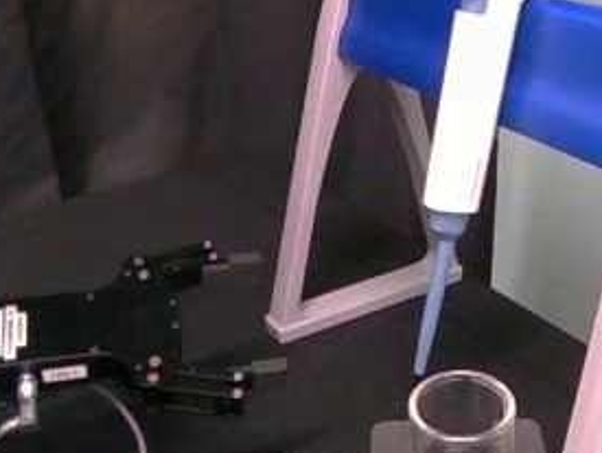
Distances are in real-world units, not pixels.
The distance from the spot at (58, 20) to the spot at (71, 215) is 19 cm.
The distance from the spot at (493, 154) to the spot at (187, 432) is 63 cm.
The distance from the spot at (285, 176) to the spot at (322, 320) is 29 cm.
